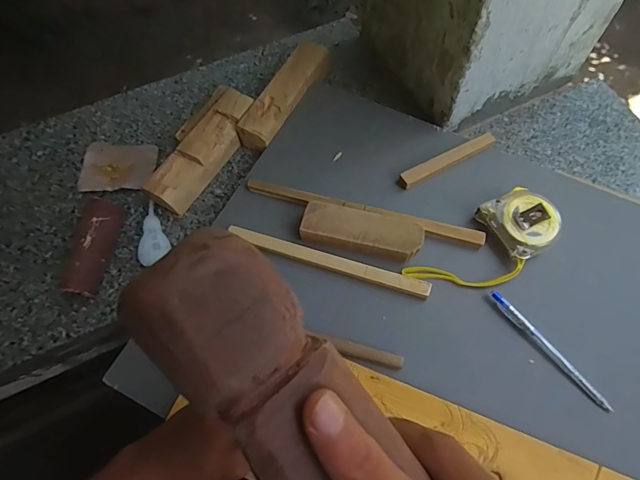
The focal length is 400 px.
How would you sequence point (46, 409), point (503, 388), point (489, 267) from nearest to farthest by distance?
point (503, 388) < point (489, 267) < point (46, 409)

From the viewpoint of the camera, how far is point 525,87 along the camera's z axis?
18.11 inches

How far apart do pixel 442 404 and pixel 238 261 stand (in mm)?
289

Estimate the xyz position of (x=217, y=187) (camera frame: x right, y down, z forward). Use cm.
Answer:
(-11.8, -6.2, 48.2)

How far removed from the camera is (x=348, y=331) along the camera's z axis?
15.05 inches

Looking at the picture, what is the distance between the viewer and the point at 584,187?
43.0 cm

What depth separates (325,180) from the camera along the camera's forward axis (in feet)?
1.459

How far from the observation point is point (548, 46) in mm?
409

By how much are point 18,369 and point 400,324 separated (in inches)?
15.09

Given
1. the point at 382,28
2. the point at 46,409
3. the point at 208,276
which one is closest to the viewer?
the point at 208,276

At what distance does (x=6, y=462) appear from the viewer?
3.098ft

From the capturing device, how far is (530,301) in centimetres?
40.5

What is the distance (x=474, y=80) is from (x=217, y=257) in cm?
39.1

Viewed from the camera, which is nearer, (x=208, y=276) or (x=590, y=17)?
(x=208, y=276)

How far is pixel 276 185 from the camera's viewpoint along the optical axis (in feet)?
1.444

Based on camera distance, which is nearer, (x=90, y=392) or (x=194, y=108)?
(x=194, y=108)

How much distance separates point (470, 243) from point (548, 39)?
234mm

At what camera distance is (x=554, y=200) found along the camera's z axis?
43.6cm

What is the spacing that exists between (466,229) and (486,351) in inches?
4.75

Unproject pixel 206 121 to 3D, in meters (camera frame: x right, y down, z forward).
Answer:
(-0.131, -0.139, 0.480)

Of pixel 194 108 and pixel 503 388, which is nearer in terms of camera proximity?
pixel 503 388

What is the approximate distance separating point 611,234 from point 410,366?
10.49 inches

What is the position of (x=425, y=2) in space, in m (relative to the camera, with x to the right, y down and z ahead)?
(0.107, -0.240, 0.391)
